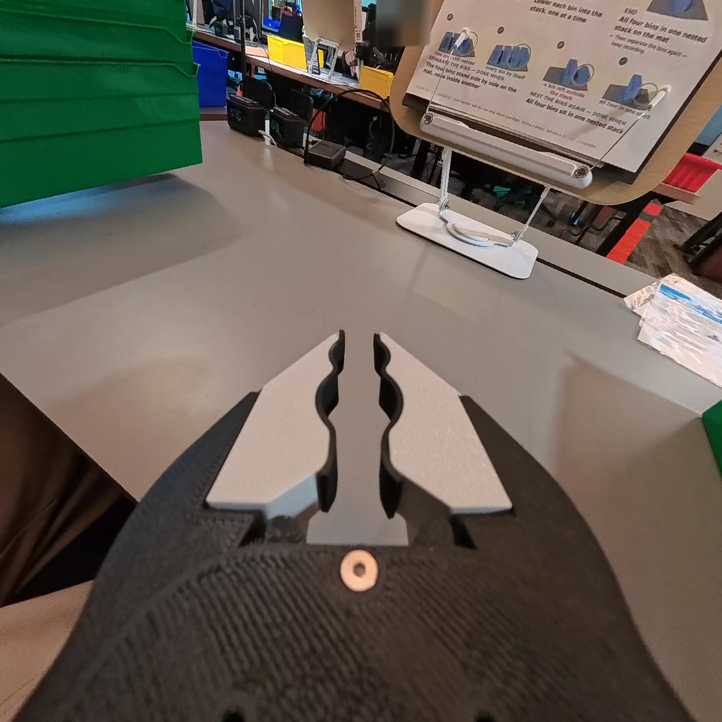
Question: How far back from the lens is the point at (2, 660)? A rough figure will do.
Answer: 17 cm.

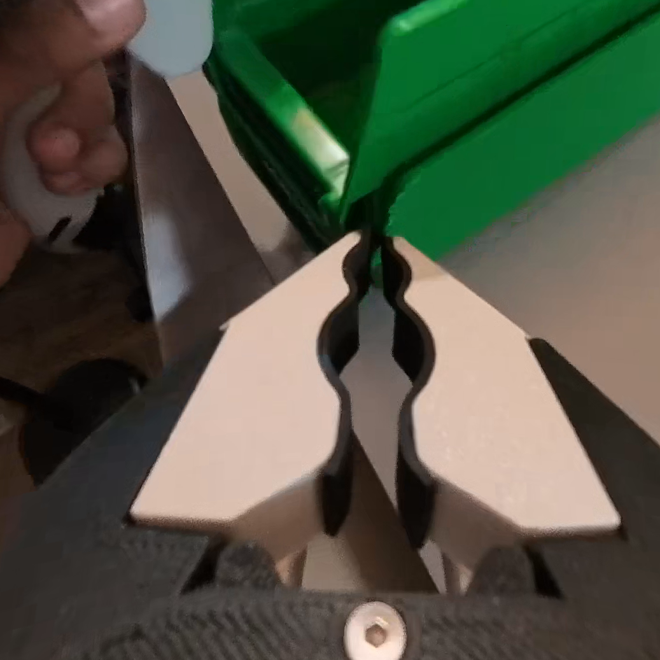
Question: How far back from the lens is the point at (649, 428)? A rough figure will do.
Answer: 19 cm.

